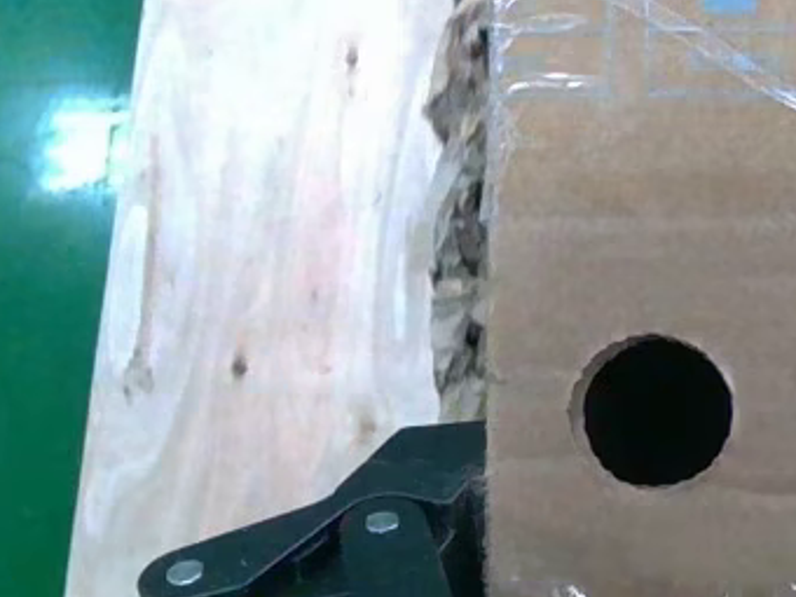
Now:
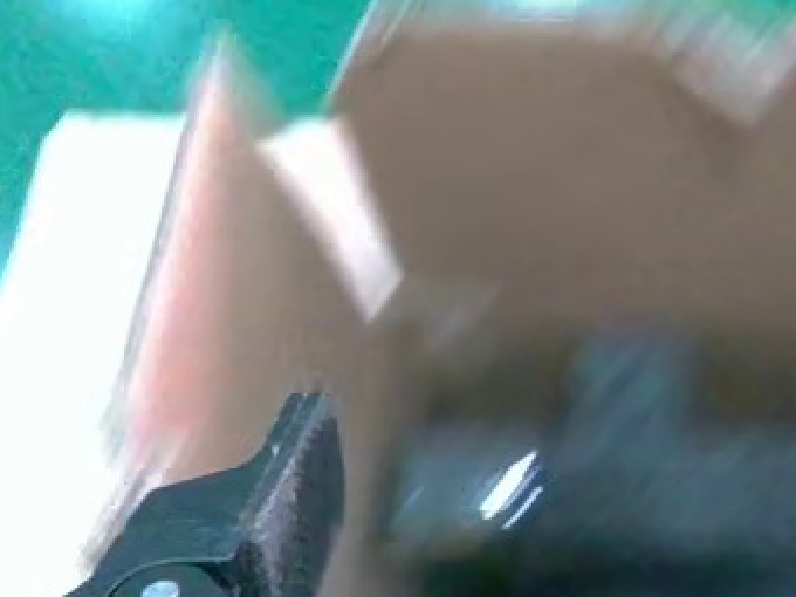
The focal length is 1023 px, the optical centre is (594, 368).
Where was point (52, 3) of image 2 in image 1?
out of view
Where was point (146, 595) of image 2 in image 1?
on the gripper
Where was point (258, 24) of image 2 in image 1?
out of view
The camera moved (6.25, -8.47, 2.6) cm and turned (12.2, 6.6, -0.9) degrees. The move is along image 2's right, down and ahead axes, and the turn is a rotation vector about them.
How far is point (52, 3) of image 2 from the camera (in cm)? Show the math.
In image 1: out of view, so can't triangulate
Estimated depth ≈ 46.2 cm
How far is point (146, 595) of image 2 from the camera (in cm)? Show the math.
In image 1: it moves with the camera, so can't triangulate
Estimated depth ≈ 10.9 cm
